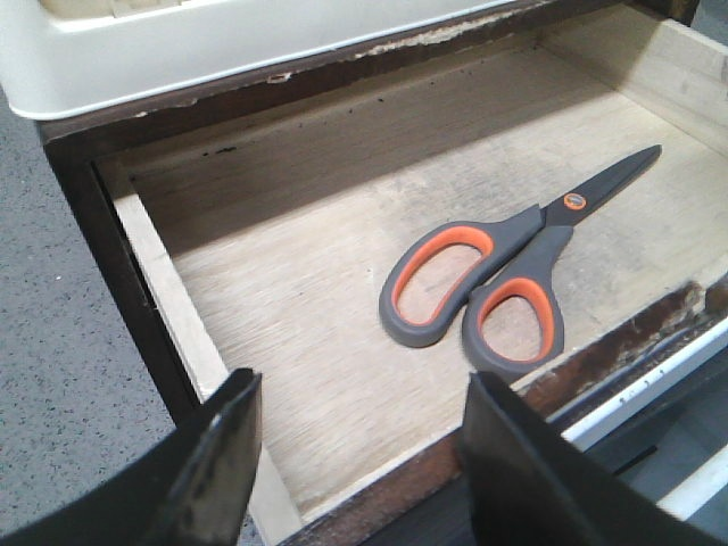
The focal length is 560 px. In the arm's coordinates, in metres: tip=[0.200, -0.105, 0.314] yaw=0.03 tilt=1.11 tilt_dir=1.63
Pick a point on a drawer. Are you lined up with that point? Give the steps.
Drawer: at (341, 341)
Going straight down, the gripper lands at: (364, 461)
Gap right in the picture ≈ -0.011 m
Gap up in the picture ≈ 0.078 m
Picture right, in the arm's axes = (cos(yaw), sin(yaw)) = (cos(0.03), sin(0.03)) = (1.000, 0.030)
Picture up, in the arm's axes = (-sin(yaw), cos(yaw)) = (-0.030, 1.000)
Move = gap right × picture right + gap up × picture up = -0.011 × (1.000, 0.030) + 0.078 × (-0.030, 1.000) = (-0.013, 0.078) m
Target = tip + move = (0.200, -0.105) + (-0.013, 0.078) = (0.187, -0.027) m
Length of the move = √((-0.013)² + 0.078²) = 0.079 m
Lined up (within 0.02 m)? 0.079 ≥ 0.02, so no
